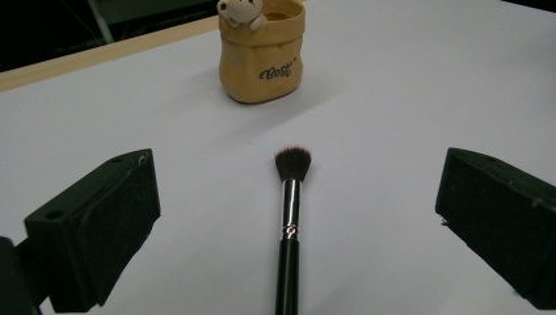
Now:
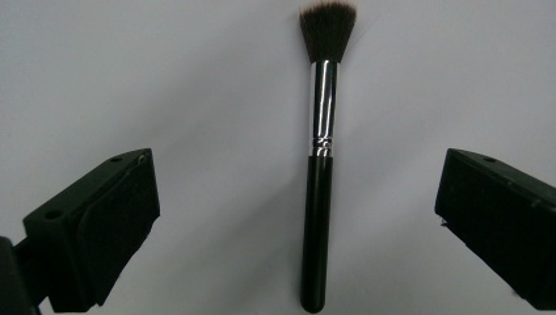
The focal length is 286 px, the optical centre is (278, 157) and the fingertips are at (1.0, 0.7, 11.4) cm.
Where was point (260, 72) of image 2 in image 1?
[245, 189]
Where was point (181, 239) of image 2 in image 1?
out of view
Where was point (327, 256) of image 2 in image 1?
out of view
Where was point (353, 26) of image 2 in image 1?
[310, 164]
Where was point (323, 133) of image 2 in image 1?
[291, 223]
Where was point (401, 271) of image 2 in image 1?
out of view
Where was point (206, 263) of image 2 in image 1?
out of view
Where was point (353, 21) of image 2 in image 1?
[309, 160]
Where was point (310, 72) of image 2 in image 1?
[281, 188]
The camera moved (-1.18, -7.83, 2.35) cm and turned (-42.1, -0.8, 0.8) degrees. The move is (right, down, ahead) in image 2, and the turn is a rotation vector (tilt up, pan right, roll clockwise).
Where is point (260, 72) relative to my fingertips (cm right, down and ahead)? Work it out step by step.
In image 1: (245, 189)
Lens distortion: small
With the camera's turn undone = (245, 189) rotated by (42.1, 0.8, -0.8) degrees = (241, -48)
Disparity in y = -48 - 72 = -120 px
Pixels from centre = -48 - 157 = -205 px
Depth = (focal length * move down - pixels from centre * move ahead) / disparity = (286 * (-7.83) - (-205) * 2.35) / (-120) = (-2239.38 - (-481.75)) / (-120) = -1757.63 / (-120) = 14.6 cm
Right of the camera = (x - centre x) * depth / focal length = (260 - 278) * 14.6 / 286 = -0.9 cm
Down from the camera = (y - centre y) * depth / focal length = (72 - 157) * 14.6 / 286 = -4.3 cm
From the fingertips = (right, down, depth) - fingertips = (-0.9, -4.3, 14.6) - (1.0, 0.7, 11.4) = (-1.9, -5.0, 3.2) cm
Between the fingers? no
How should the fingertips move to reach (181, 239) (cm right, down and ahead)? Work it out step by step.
In image 1: out of view, so can't triangulate
Depth: about 13.9 cm
Right of the camera = (x - centre x) * depth / focal length = (181 - 278) * 13.9 / 286 = -4.7 cm
Down from the camera = (y - centre y) * depth / focal length = (239 - 157) * 13.9 / 286 = 4.0 cm
From the fingertips = (right, down, depth) - fingertips = (-4.7, 4.0, 13.9) - (1.0, 0.7, 11.4) = (-5.7, 3.3, 2.5) cm
Between the fingers? no
